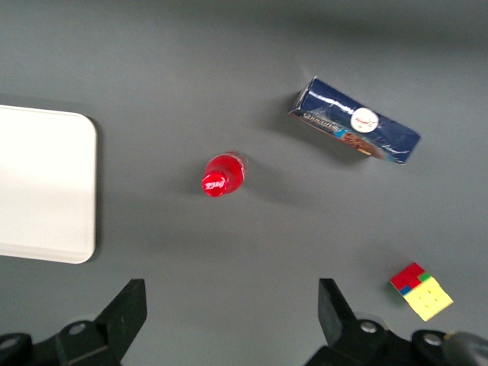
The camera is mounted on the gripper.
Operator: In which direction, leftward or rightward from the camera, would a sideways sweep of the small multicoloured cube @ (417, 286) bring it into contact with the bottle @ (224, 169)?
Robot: Leftward.
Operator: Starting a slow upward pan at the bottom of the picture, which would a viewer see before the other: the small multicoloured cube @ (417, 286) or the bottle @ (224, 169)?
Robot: The small multicoloured cube.
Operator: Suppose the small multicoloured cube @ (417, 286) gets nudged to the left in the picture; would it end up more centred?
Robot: Yes.
